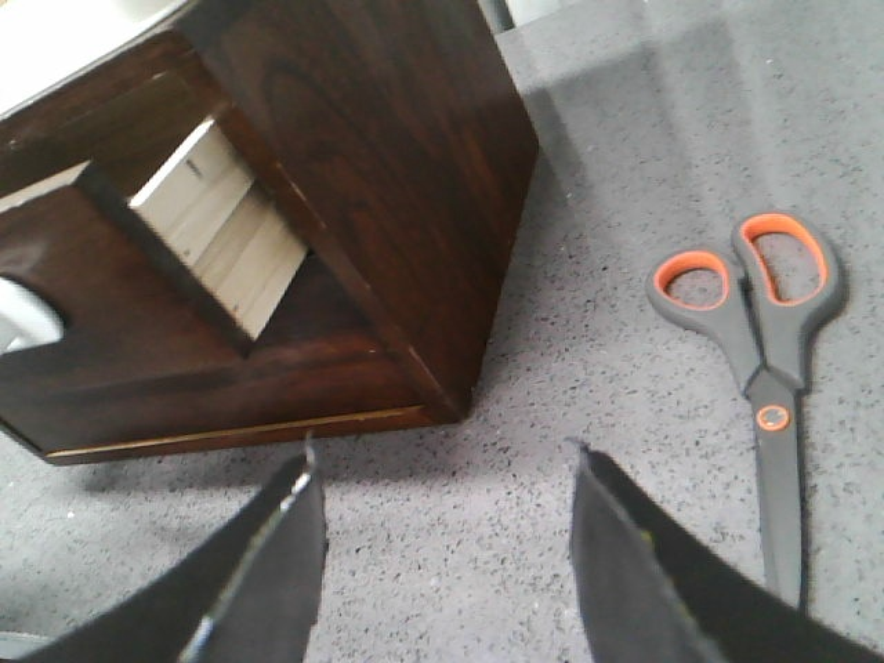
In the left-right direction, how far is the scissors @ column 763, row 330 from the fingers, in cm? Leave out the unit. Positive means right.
12

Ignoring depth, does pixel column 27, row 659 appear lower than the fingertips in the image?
yes

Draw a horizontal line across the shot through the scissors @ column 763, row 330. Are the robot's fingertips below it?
yes

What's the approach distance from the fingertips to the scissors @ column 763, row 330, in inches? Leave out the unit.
5

